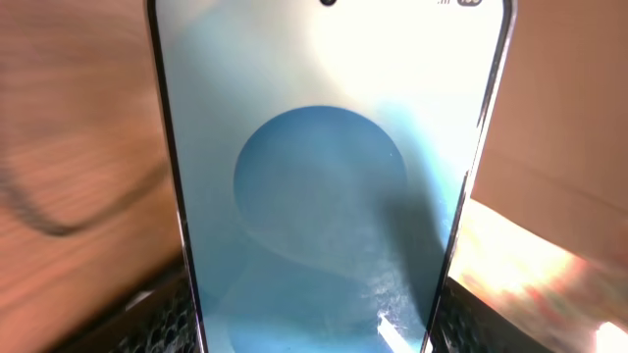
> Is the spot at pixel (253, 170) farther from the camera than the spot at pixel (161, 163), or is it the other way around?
The spot at pixel (161, 163) lies farther out.
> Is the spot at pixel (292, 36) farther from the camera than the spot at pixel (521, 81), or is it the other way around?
The spot at pixel (521, 81) lies farther out.
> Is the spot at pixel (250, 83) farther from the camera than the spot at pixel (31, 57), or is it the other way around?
The spot at pixel (31, 57) lies farther out.
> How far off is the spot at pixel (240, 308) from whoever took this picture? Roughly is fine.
The depth is 90 mm.
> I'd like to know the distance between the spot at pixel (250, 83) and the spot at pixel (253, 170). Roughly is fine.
~20 mm
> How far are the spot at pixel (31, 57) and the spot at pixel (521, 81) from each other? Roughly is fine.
I get 771 mm.
